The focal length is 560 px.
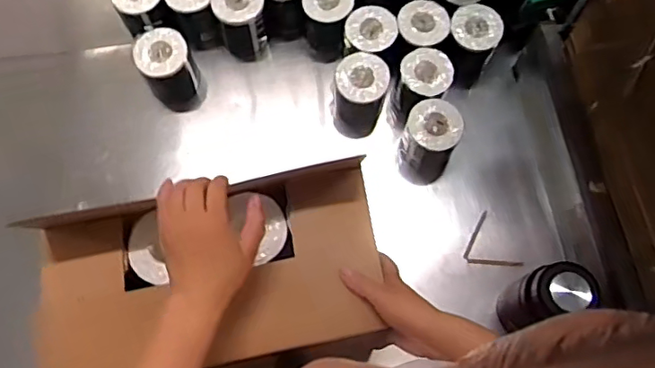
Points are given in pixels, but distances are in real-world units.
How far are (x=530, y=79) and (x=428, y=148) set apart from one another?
10.46 inches

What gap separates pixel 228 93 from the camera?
3.575 feet

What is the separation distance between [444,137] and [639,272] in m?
0.364

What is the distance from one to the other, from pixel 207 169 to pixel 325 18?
0.361 metres

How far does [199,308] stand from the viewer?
531 millimetres

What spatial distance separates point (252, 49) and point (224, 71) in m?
0.077

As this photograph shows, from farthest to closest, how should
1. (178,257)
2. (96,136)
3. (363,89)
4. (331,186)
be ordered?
(96,136), (363,89), (331,186), (178,257)

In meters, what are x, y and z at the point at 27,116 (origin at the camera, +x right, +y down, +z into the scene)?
(-0.576, -0.130, 1.080)

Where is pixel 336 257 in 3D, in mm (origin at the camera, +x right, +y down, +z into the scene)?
(10, 87, 669)

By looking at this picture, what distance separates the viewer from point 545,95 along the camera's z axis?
1022mm

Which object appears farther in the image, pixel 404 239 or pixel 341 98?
pixel 404 239

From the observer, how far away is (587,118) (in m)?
0.917

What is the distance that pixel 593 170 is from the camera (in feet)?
3.011

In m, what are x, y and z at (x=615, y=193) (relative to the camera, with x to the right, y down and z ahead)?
(0.459, 0.015, 0.897)

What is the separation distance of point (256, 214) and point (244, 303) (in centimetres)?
13.2

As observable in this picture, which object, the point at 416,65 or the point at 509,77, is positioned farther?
the point at 509,77

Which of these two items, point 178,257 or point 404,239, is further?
point 404,239

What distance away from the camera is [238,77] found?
3.675 feet

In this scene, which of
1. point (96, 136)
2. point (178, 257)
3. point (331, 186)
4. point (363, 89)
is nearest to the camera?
point (178, 257)

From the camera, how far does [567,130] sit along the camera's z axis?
0.946 metres

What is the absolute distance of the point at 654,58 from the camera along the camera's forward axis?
76.8cm

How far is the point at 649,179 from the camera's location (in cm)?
86.3

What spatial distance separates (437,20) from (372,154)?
0.294m
